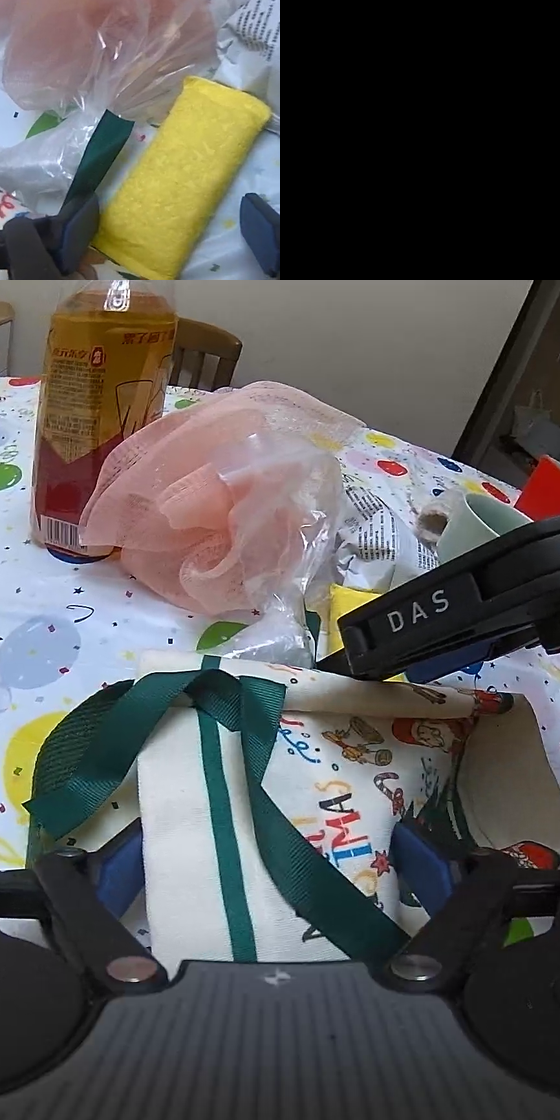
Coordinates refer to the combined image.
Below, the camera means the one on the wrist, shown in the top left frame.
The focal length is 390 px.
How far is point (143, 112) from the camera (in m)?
0.170
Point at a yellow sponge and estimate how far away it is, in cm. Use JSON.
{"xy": [180, 172], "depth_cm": 15.9}
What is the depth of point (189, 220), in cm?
15.3
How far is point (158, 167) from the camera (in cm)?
16.0
